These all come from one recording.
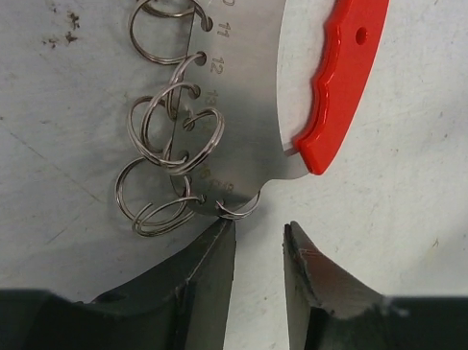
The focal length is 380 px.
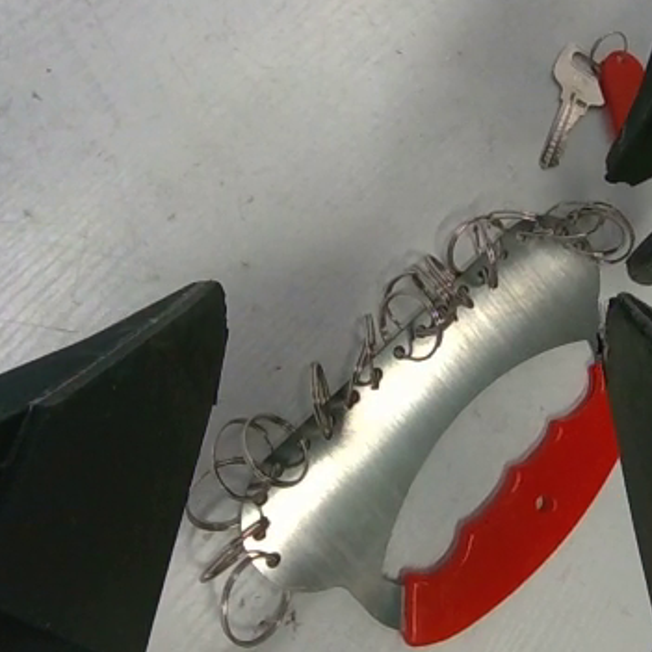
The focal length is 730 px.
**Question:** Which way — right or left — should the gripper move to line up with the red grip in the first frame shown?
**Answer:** Right

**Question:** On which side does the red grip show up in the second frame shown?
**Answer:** Right

